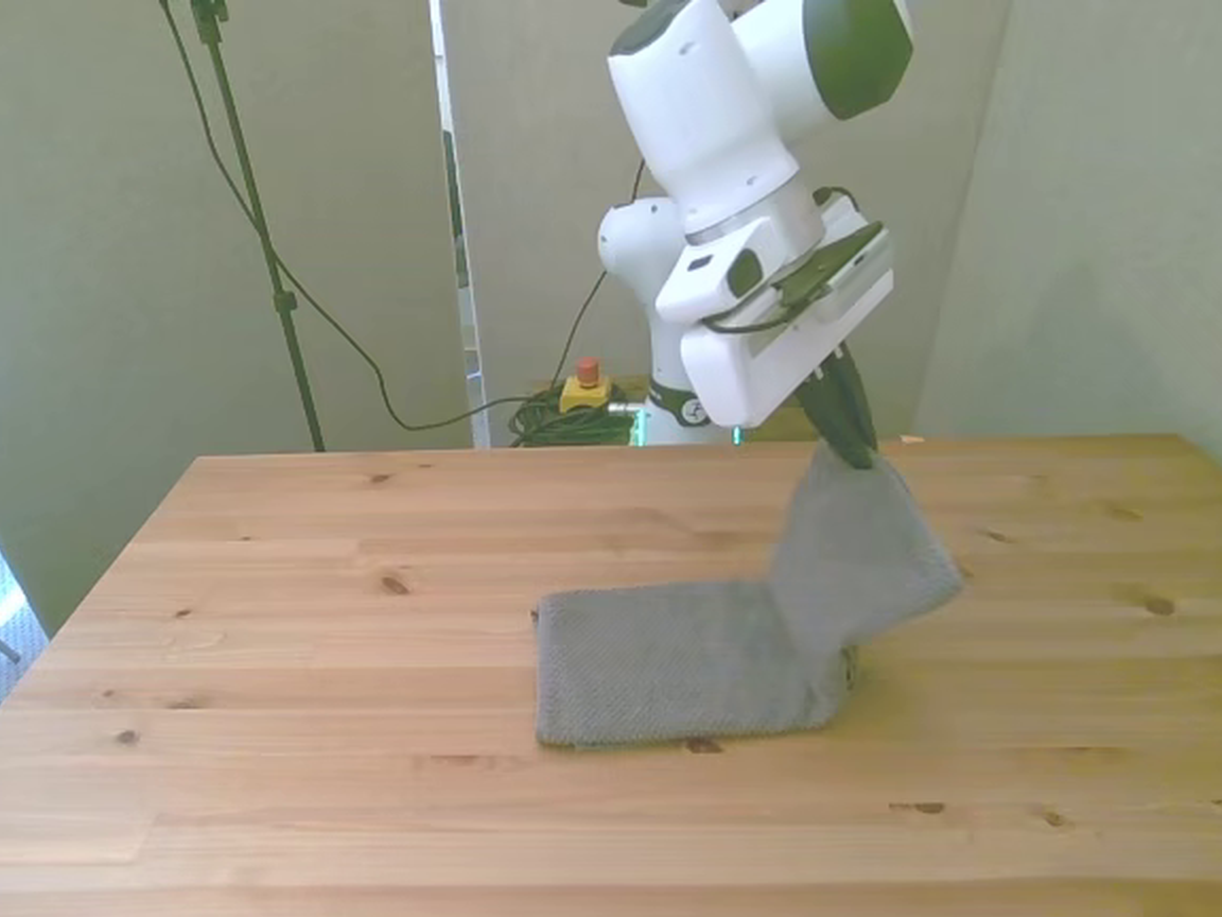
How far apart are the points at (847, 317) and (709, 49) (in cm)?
20.9
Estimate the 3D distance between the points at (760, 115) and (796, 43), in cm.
6.9
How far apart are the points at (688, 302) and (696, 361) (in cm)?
4.0
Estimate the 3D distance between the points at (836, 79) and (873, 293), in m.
0.151
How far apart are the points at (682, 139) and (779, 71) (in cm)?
9.9
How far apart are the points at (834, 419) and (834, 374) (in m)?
0.033
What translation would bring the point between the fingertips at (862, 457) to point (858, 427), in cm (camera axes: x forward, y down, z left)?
-2.1, -2.1, 1.0
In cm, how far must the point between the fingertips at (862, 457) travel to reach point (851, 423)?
3.8
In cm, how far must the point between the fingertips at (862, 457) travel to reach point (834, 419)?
5.2
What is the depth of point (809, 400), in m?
0.620
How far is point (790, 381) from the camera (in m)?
0.580
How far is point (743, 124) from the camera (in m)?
0.518
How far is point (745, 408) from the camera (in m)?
0.555
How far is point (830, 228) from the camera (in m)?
0.601
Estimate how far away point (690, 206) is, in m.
0.553
